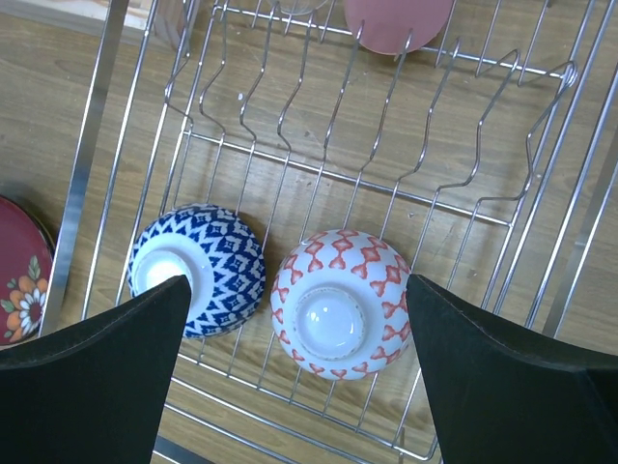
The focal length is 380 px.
What distance separates the red-pink bowl at (337, 300) from the camera?
Answer:
24.7 centimetres.
Give the pixel coordinates of a blue-white bowl.
Answer:
(198, 271)
Does the dish rack at (90, 146) or pixel (206, 178) sit farther from the camera?
Answer:
Pixel (206, 178).
